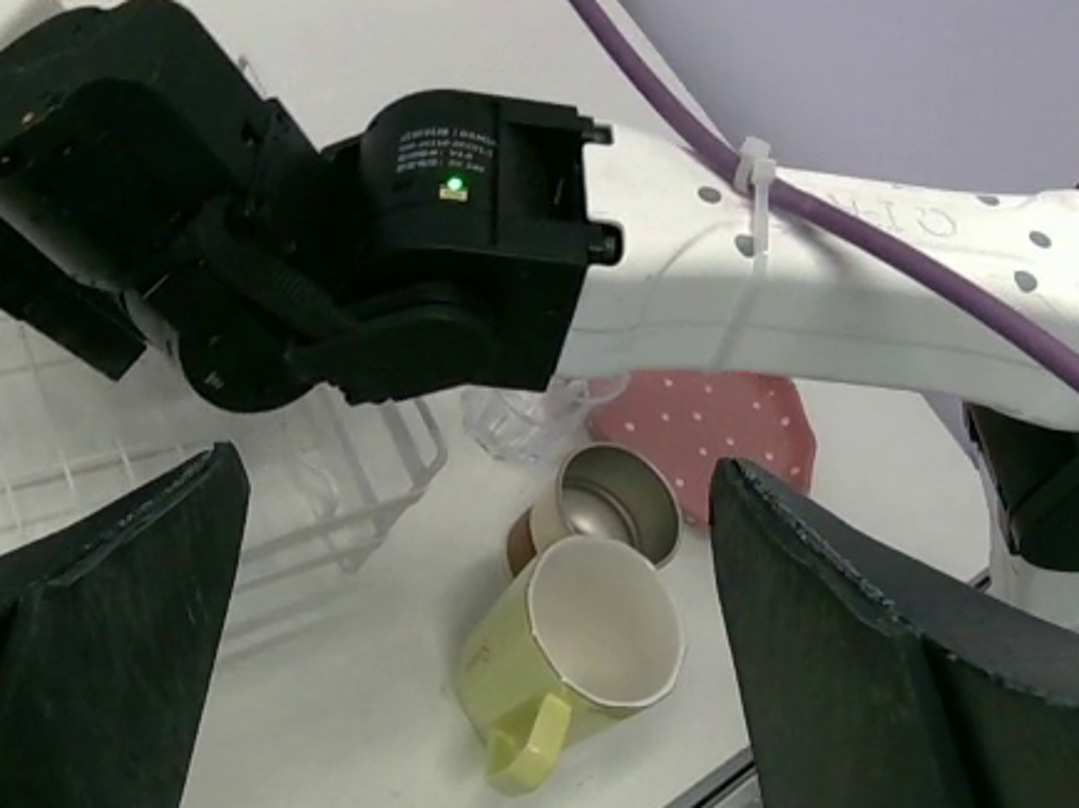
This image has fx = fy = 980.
the mug at [607, 642] breadth ... 0.076 m
the mug at [607, 642] end-to-end length ... 0.118 m
line length the pink white-dotted plate at [684, 418] to the mug at [607, 642] ... 0.249 m
the mug at [607, 642] observed depth ... 0.480 m
